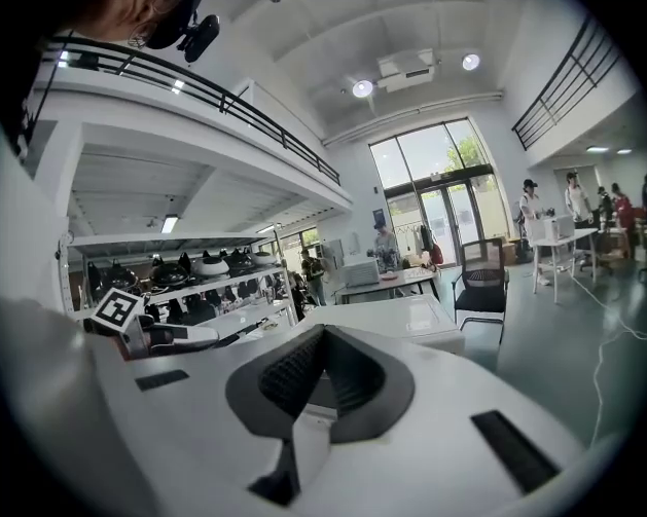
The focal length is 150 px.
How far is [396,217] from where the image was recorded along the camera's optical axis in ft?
14.159

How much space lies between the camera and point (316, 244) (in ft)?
17.984

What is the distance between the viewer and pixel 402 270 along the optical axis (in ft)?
7.146

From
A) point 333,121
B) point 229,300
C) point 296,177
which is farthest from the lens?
point 333,121

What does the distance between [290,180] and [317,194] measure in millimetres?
845

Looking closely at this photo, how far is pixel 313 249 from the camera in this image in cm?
581.4

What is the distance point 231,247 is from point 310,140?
3.876 metres

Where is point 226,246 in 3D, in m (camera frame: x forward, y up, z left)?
(1.856, 0.153, 1.270)

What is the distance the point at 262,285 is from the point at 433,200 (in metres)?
4.886

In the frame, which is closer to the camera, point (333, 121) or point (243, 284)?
point (243, 284)

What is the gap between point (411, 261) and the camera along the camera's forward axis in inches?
159.73

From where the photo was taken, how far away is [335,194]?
367.6 cm

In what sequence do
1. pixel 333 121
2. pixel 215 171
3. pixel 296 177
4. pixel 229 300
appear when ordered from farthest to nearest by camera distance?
pixel 333 121, pixel 296 177, pixel 229 300, pixel 215 171

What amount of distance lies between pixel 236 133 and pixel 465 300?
3029mm

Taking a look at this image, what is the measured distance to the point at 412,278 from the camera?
5.497 ft

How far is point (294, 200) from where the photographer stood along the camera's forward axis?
11.444 ft

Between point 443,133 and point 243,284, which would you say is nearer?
point 243,284

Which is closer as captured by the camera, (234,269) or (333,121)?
(234,269)

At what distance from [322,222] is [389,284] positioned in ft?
13.304

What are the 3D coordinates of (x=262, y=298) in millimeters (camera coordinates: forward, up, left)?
(2100, -572, 857)

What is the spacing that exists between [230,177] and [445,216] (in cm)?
526.5

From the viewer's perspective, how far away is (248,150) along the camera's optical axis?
4.985 feet

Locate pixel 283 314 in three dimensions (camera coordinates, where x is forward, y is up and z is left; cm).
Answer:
(286.6, -106.9, 76.9)
